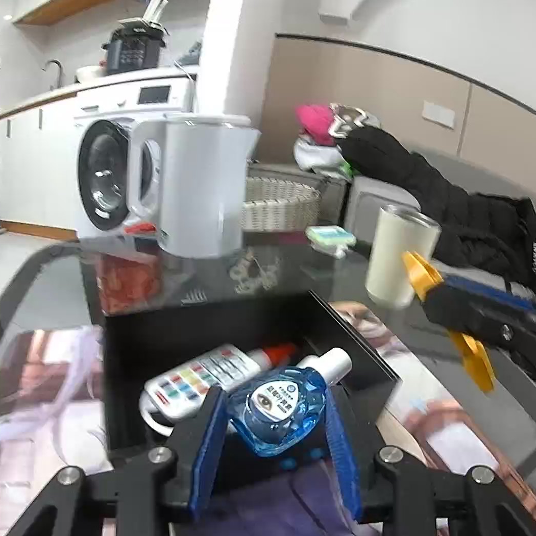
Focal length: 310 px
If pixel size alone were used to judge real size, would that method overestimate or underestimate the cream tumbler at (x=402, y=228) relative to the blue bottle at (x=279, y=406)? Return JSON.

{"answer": "underestimate"}

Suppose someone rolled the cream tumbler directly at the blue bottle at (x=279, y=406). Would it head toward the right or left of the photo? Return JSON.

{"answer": "left"}

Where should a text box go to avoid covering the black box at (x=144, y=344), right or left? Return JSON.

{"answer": "right"}

